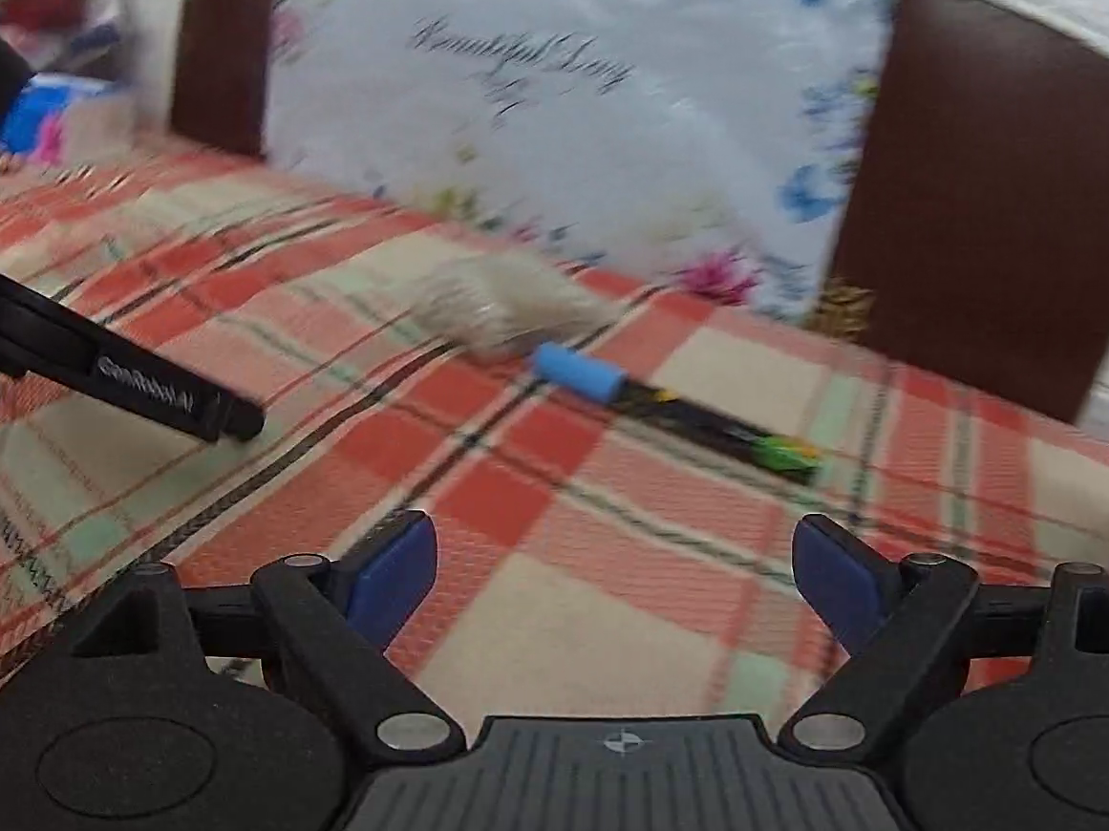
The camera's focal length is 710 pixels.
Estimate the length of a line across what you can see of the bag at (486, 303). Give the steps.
Actual span ≈ 9.3 cm
Edges: (411, 311), (594, 294)
Span in the image = √((594 - 411)² + (311 - 294)²) = 184 px
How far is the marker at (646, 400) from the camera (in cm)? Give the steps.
Actual span ≈ 13.9 cm
Edges: (530, 355), (819, 469)
Span in the image = √((819 - 530)² + (469 - 355)²) = 311 px
Depth = focal length × actual span / span in the image = 710 × 13.9 / 311 = 31.7 cm
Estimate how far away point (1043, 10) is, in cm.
35.3
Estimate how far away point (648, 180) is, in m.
0.454
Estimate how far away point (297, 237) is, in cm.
39.4
